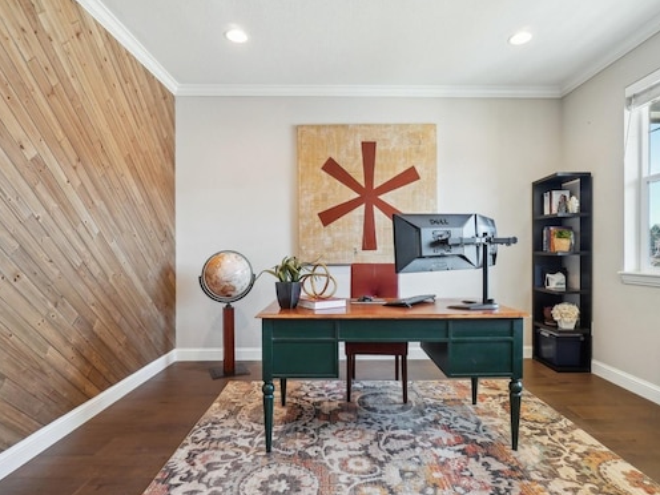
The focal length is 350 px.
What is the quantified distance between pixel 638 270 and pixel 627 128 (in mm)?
1153

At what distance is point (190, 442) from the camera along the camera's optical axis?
6.70ft

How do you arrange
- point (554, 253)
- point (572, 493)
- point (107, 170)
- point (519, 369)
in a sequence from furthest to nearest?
point (554, 253), point (107, 170), point (519, 369), point (572, 493)

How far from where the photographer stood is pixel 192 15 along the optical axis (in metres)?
2.60

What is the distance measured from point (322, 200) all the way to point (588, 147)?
8.34 feet

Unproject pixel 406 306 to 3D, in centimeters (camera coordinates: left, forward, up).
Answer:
(-47, 209, -36)

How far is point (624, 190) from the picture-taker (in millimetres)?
2753

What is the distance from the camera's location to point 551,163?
11.7 feet

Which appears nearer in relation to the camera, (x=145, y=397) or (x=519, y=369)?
(x=519, y=369)

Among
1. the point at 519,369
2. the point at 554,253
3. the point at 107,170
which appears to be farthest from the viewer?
the point at 554,253

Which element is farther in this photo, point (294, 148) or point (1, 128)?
point (294, 148)

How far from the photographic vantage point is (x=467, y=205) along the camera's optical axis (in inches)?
142

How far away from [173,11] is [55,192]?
4.82 feet

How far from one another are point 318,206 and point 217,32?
1644 mm

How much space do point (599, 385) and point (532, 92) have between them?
2837 millimetres

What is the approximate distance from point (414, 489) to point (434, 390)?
1233 mm

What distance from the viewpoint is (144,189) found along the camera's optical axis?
3.11m

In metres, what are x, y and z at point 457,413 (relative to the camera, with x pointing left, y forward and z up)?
(-0.87, 2.31, -1.12)

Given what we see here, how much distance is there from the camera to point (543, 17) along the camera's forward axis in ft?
8.16

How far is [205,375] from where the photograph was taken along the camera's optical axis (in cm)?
320

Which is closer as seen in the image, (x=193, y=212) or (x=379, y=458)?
(x=379, y=458)

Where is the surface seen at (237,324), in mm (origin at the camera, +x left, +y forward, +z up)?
(941, 3667, -792)

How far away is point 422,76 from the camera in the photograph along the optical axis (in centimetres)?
338
